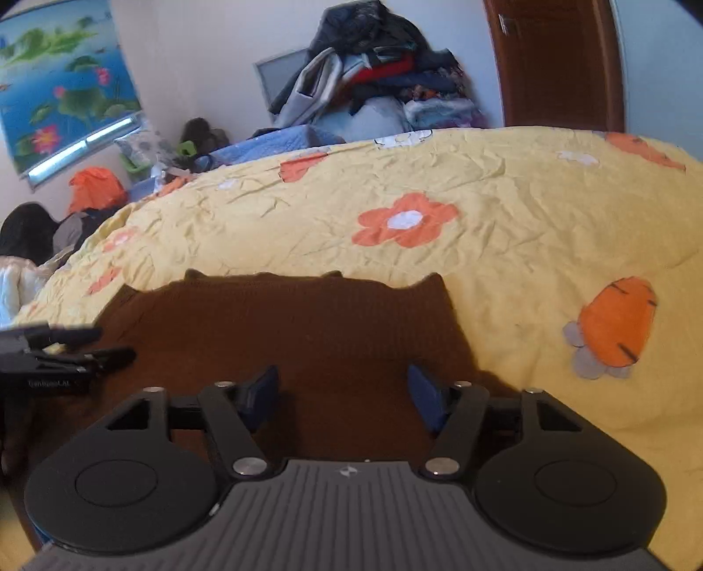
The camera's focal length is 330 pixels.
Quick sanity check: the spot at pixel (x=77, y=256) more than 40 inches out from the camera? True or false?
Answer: false
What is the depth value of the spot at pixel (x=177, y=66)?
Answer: About 2.229 meters.
